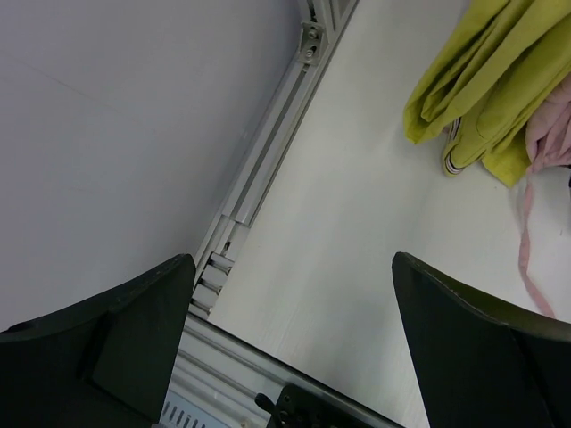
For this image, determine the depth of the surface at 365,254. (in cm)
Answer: 44.0 cm.
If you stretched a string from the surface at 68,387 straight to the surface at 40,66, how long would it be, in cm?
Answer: 24.8 cm.
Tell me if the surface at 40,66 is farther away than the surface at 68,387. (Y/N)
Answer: Y.
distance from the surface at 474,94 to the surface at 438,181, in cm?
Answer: 19.4 cm.
